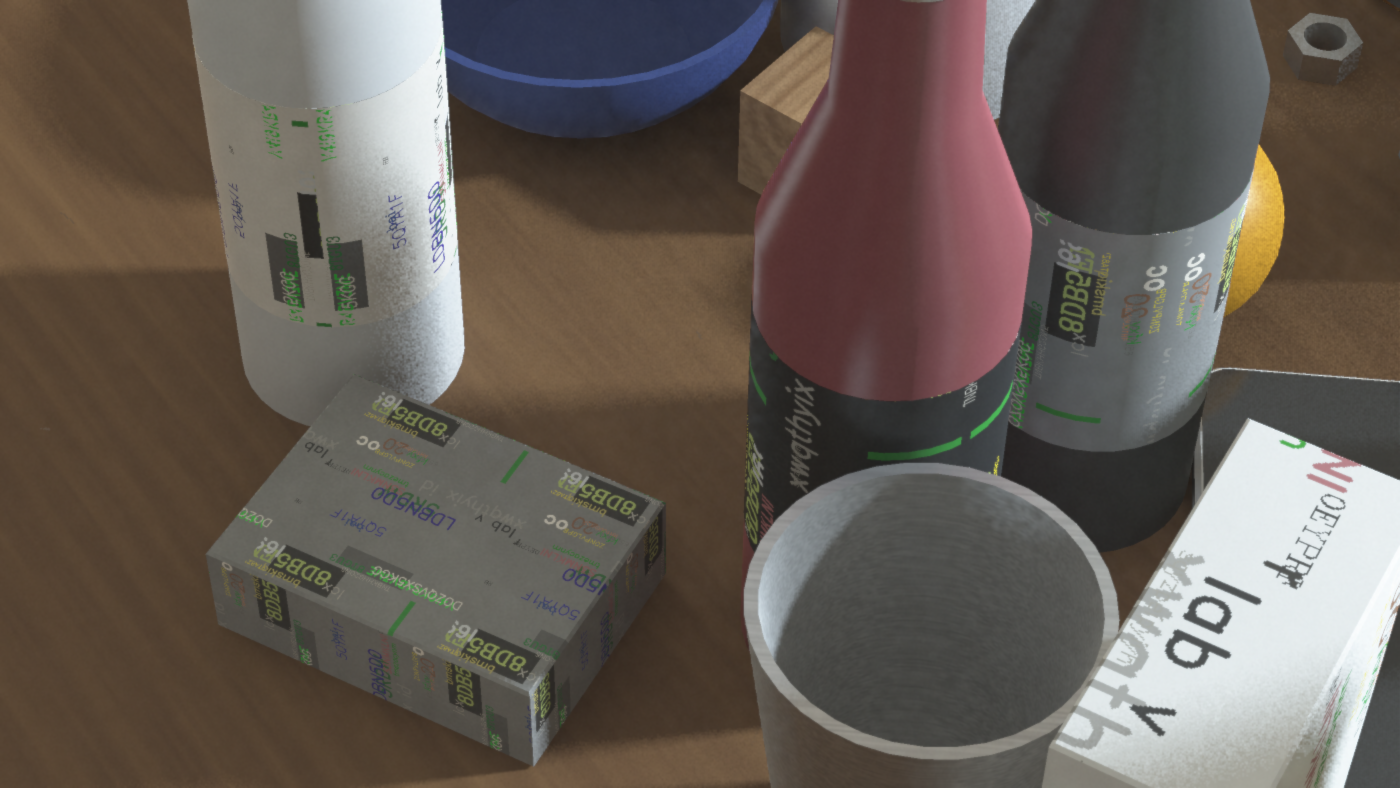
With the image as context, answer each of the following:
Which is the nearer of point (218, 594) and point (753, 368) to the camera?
point (753, 368)

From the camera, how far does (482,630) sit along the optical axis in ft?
2.295

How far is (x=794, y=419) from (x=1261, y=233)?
0.601 ft

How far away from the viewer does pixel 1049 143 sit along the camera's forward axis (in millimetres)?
661

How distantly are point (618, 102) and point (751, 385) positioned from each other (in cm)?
16.6

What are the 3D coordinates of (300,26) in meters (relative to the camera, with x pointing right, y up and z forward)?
(-0.092, 0.084, 0.677)

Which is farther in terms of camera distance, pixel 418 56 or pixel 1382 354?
pixel 1382 354

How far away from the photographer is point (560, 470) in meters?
0.733

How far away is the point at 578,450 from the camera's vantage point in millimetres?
777

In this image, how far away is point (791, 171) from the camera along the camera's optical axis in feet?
2.037

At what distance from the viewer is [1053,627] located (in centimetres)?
64.7

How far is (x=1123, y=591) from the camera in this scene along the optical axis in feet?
2.451

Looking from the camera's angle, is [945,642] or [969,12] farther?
[945,642]

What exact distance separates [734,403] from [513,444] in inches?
2.97

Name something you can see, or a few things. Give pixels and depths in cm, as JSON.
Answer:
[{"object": "nut", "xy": [1326, 38], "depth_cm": 88.3}]

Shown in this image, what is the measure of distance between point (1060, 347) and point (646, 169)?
0.186 m

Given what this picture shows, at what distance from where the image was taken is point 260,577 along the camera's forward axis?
2.330 feet

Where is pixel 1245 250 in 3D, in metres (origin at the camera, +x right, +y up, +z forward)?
(0.143, 0.038, 0.772)
